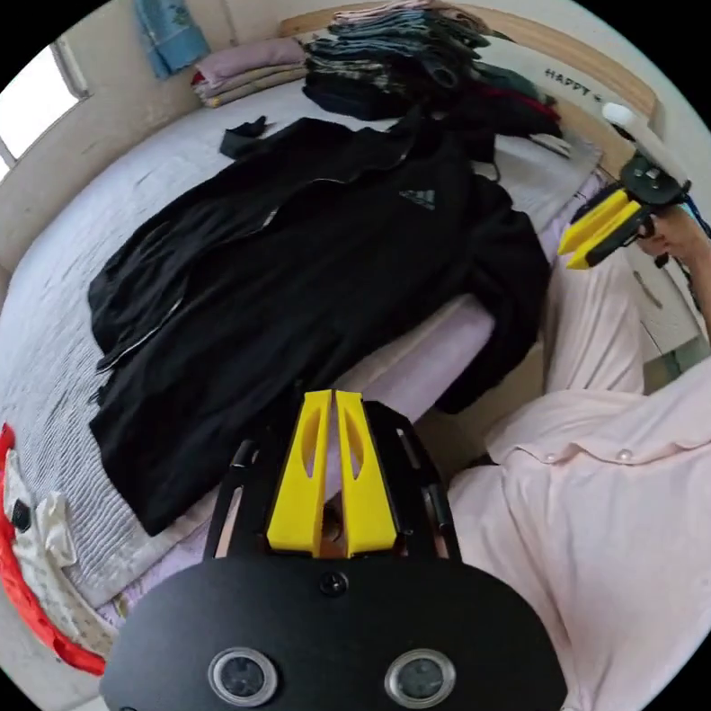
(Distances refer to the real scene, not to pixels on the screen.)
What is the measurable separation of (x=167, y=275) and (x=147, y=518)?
13.05 inches

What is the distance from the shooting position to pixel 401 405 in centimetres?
25.6

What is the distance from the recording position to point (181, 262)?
31.5cm

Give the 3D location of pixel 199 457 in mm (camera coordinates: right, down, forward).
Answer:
(-161, 102, 214)

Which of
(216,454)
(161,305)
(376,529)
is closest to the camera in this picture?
(376,529)

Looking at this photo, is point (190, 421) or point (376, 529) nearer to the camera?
point (376, 529)

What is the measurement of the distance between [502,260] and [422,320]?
14.8cm

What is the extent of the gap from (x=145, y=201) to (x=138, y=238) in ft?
1.106

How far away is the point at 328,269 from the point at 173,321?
0.211 meters

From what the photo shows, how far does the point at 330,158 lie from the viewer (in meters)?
0.416

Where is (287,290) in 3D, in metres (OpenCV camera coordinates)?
(-0.079, -0.077, 0.288)

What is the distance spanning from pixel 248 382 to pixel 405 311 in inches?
7.25

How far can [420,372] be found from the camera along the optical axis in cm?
26.7

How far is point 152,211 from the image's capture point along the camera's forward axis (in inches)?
18.86

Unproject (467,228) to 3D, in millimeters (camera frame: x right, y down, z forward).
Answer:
(162, -185, 325)

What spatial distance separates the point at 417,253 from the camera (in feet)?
0.992

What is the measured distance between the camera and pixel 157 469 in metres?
0.209

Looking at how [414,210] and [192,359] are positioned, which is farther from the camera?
[414,210]

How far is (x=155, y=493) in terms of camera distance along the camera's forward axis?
194mm

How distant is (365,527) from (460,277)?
29.3cm

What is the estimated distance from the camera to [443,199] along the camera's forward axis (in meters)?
0.360

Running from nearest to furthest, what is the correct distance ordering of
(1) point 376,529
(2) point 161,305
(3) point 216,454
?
(1) point 376,529 → (3) point 216,454 → (2) point 161,305

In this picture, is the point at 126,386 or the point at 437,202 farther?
the point at 437,202
